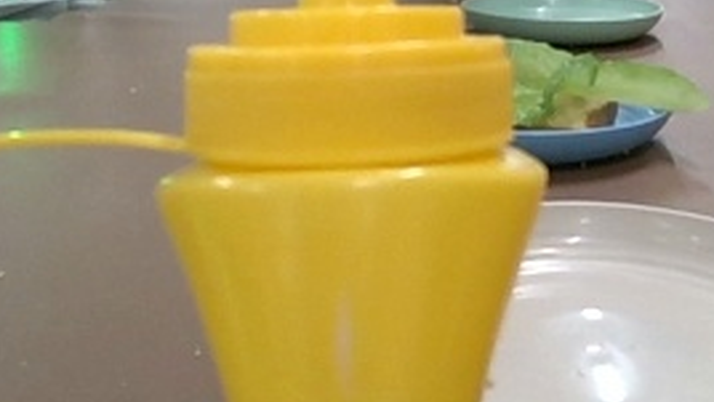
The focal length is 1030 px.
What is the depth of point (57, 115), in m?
0.69
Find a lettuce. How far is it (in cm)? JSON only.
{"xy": [555, 83], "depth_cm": 64.2}
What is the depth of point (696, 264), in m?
0.43
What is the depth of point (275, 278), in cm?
10.6
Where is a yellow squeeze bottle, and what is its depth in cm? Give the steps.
Pixel: (350, 216)
Endpoints: (174, 236), (500, 314)
Apparent size = √((500 − 174)² + (314 − 236)²) = 335 px
Real size ≈ 3.7 cm
Distance = focal length × real size ÷ apparent size = 1030 × 3.7 ÷ 335 = 11.4 cm
